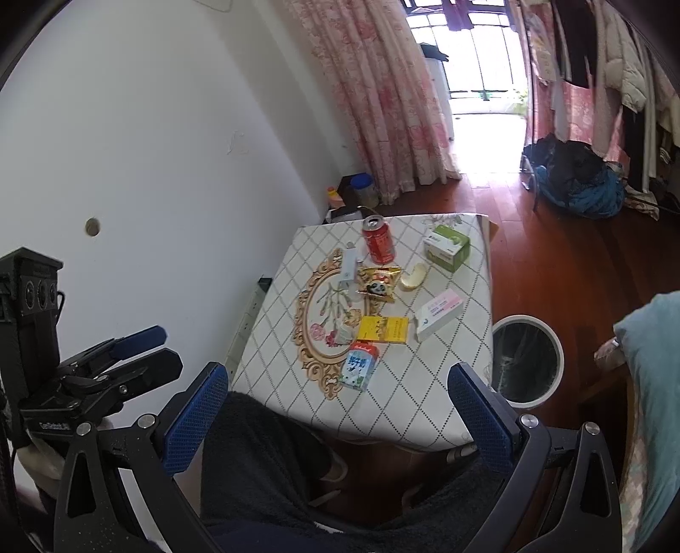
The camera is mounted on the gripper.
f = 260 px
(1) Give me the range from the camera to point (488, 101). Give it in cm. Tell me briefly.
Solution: The depth of point (488, 101) is 184.8cm.
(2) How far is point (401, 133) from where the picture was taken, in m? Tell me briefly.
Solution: The estimated depth of point (401, 133) from the camera is 1.208m.
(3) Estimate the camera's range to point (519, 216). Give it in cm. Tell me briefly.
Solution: Point (519, 216) lies at roughly 107.4cm from the camera.
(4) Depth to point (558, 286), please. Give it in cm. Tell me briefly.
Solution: Point (558, 286) sits 80.6cm from the camera.
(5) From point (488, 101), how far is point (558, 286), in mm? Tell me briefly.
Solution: The distance of point (488, 101) from point (558, 286) is about 2276mm.
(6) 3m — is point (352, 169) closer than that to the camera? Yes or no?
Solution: Yes.
